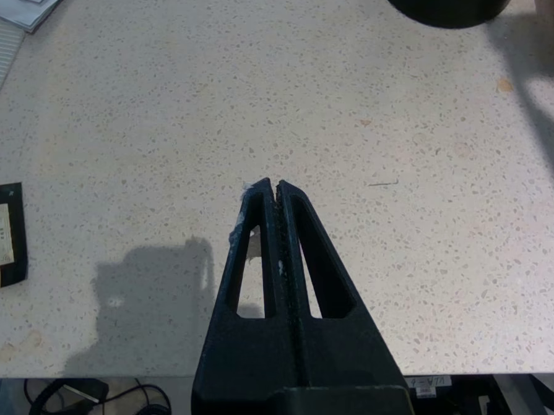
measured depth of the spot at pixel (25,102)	35.9cm.
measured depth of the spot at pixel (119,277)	31.5cm.
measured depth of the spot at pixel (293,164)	35.4cm.
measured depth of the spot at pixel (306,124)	36.6cm.
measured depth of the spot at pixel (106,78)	37.0cm.
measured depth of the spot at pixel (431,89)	38.3cm.
